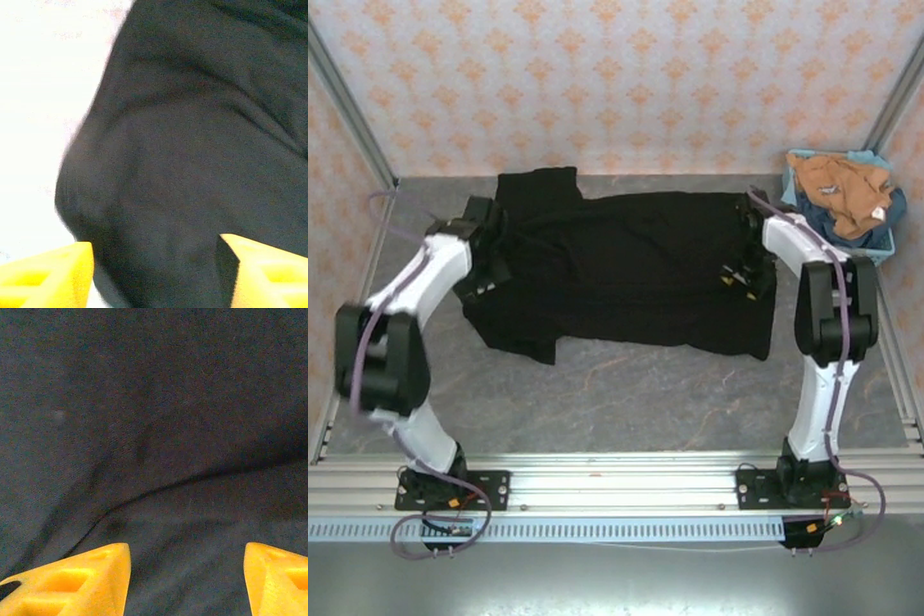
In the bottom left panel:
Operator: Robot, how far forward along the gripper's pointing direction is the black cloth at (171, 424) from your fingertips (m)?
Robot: Close to 0.03 metres.
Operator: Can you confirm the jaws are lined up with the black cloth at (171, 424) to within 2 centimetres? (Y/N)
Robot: N
